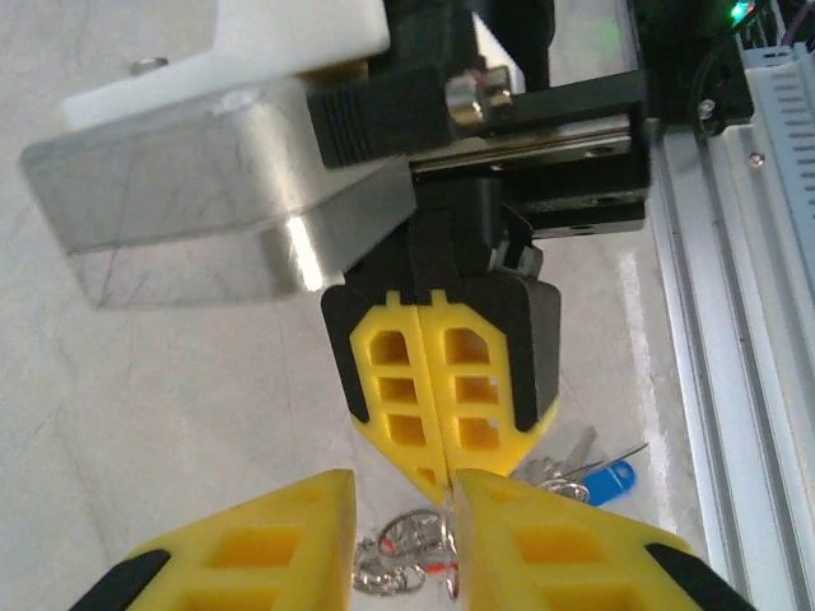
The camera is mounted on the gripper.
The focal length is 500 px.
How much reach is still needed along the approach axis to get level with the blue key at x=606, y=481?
~15 cm.

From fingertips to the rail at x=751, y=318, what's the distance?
~32 cm.

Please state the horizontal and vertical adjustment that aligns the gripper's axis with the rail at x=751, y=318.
Right: 23 cm and down: 7 cm.

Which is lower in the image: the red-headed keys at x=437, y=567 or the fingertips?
The red-headed keys at x=437, y=567.

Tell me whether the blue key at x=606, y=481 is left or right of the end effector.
Right.

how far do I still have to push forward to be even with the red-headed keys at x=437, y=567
~13 cm.

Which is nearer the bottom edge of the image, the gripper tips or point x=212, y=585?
Point x=212, y=585.

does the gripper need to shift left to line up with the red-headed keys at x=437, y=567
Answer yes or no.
No.

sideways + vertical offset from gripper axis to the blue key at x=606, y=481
Right: 12 cm and down: 15 cm.

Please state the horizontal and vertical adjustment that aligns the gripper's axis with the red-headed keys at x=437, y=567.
Right: 2 cm and down: 20 cm.

